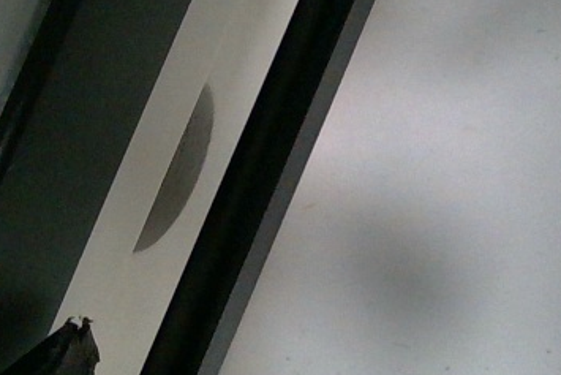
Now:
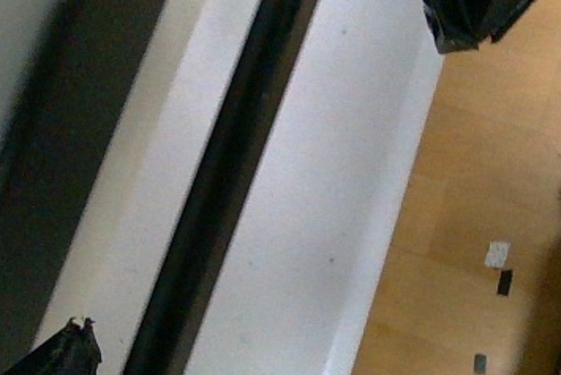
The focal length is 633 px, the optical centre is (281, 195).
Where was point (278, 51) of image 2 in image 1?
moved
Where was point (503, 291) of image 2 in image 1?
out of view
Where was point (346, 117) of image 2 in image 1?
out of view
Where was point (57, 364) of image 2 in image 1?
on the gripper
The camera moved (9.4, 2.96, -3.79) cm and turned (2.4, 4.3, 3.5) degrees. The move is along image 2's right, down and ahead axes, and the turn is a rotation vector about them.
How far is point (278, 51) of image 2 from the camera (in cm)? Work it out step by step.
Same point in image 1: it moved, so can't triangulate
Estimated depth ≈ 11.1 cm
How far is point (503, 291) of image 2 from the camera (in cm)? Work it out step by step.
Same point in image 1: out of view, so can't triangulate
Estimated depth ≈ 95.0 cm
